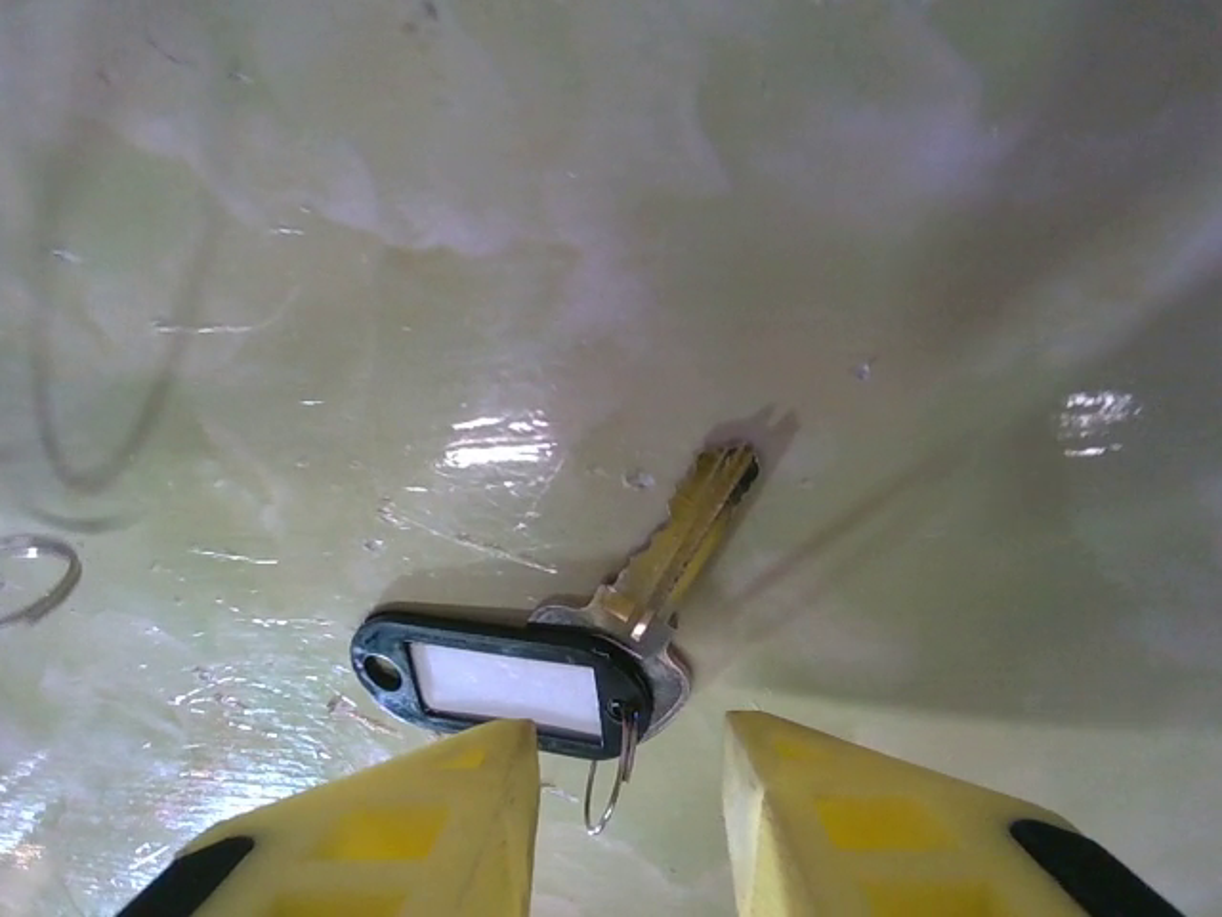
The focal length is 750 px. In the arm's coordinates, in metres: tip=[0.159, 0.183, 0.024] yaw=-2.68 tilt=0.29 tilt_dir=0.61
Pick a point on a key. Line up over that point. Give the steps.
Key: at (686, 533)
Spot straight below the gripper: (653, 682)
Offset right in the picture ≈ 0.004 m
Offset up in the picture ≈ 0.025 m
Picture right, in the arm's axes = (cos(yaw), sin(yaw)) = (cos(-2.68), sin(-2.68)) = (-0.895, -0.445)
Picture up, in the arm's axes = (-sin(yaw), cos(yaw)) = (0.445, -0.895)
Move = offset right * picture right + offset up * picture up = 0.004 * (-0.895, -0.445) + 0.025 * (0.445, -0.895) = (0.008, -0.024) m
Target = tip + move = (0.159, 0.183) + (0.008, -0.024) = (0.167, 0.159) m
Length of the move = sqrt(0.008^2 + (-0.024)^2) = 0.025 m
Lined up before moving (within 0.02 m)? 0.025 >= 0.02, so no
